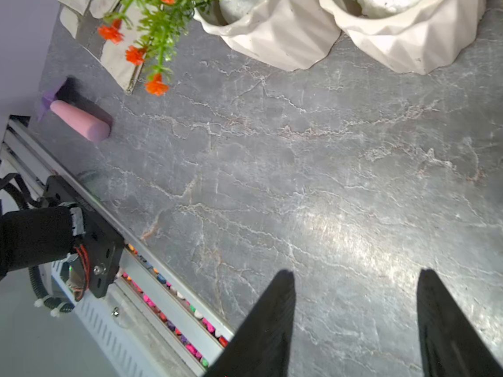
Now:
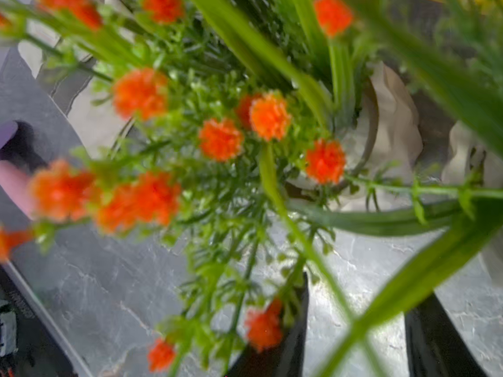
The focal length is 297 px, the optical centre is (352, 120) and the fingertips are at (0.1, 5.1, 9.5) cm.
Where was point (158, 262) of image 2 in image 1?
[173, 148]
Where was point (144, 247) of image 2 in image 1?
[163, 140]
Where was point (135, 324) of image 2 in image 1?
[161, 195]
